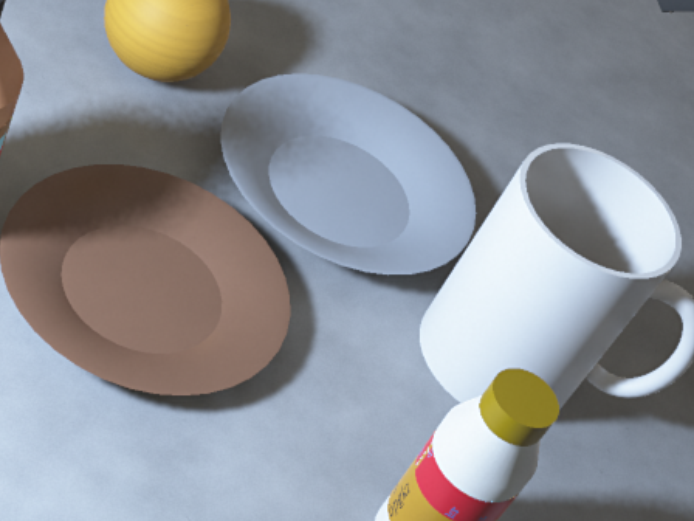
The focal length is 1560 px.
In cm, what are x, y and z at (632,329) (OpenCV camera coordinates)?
(15.7, 3.8, 86.0)

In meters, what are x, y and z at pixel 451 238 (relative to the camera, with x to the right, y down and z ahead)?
(0.055, -0.012, 0.826)

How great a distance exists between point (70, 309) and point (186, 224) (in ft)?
0.281

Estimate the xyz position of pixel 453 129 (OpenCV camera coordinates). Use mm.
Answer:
(62, -77, 919)

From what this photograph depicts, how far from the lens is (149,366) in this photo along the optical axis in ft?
2.287

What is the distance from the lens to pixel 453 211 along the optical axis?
2.767 ft

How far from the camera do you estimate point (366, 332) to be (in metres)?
0.779

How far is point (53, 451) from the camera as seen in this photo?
2.167 ft

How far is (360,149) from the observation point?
867mm

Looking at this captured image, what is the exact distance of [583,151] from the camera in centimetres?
75.4

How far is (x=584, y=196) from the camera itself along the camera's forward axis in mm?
774

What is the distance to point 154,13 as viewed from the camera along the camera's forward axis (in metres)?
0.797

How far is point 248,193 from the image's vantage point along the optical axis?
30.93 inches
